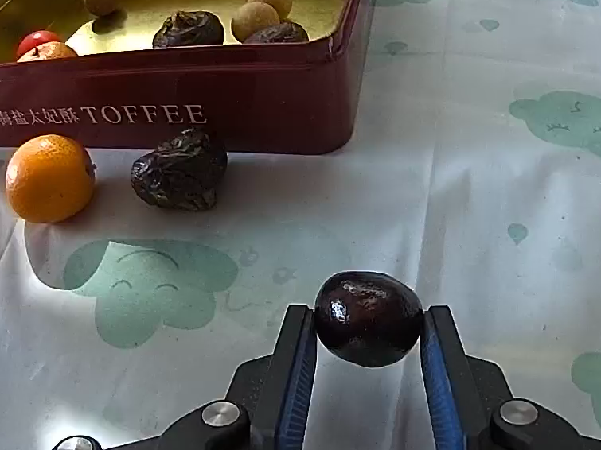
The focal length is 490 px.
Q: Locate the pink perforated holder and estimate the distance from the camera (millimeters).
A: I can't spot any pink perforated holder.
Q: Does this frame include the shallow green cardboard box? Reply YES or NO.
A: NO
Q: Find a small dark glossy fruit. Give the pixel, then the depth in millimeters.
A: column 368, row 317, 110 mm
